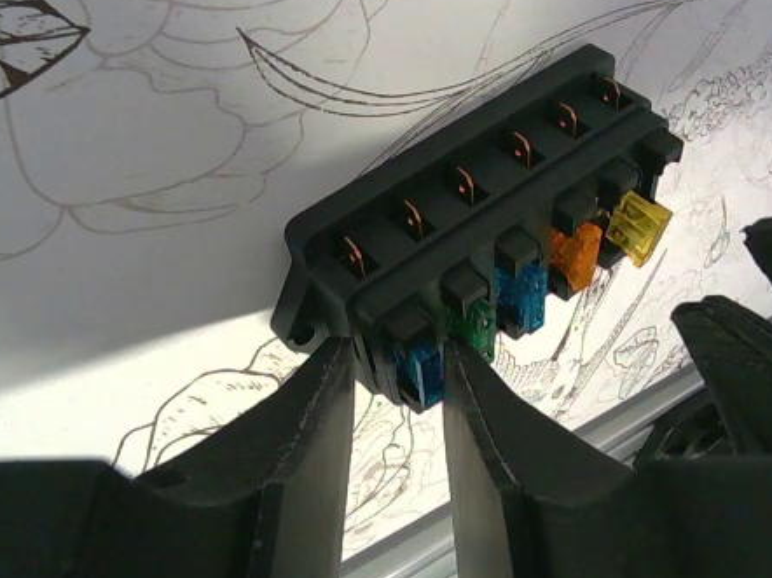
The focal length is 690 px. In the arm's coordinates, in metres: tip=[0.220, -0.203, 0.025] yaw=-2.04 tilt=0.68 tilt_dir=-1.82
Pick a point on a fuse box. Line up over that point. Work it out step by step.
Fuse box: pixel (498, 213)
Spot straight below the gripper: (375, 352)
Gap right in the picture: about 0.033 m
Gap up in the picture: about 0.024 m
Picture right, in the arm's axes = (cos(yaw), sin(yaw)) = (cos(-2.04), sin(-2.04)) = (-0.452, -0.892)
Picture up, in the arm's axes = (-sin(yaw), cos(yaw)) = (0.892, -0.452)
Move = gap right * picture right + gap up * picture up = 0.033 * (-0.452, -0.892) + 0.024 * (0.892, -0.452) = (0.006, -0.040) m
New position = tip + move = (0.220, -0.203) + (0.006, -0.040) = (0.226, -0.243) m
Distance to move = sqrt(0.006^2 + (-0.040)^2) = 0.040 m
Already lined up (within 0.02 m)? 0.040 >= 0.02, so no
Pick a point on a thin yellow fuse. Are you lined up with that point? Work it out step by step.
Thin yellow fuse: pixel (638, 222)
Spot straight below the gripper: (375, 352)
Gap right in the picture: about 0.067 m
Gap up in the picture: about 0.013 m
Picture right, in the arm's axes = (cos(yaw), sin(yaw)) = (cos(-2.04), sin(-2.04)) = (-0.452, -0.892)
Picture up, in the arm's axes = (-sin(yaw), cos(yaw)) = (0.892, -0.452)
Move = gap right * picture right + gap up * picture up = 0.067 * (-0.452, -0.892) + 0.013 * (0.892, -0.452) = (-0.019, -0.066) m
New position = tip + move = (0.220, -0.203) + (-0.019, -0.066) = (0.201, -0.269) m
Distance to move = sqrt((-0.019)^2 + (-0.066)^2) = 0.069 m
Lined up (within 0.02 m)? 0.069 >= 0.02, so no
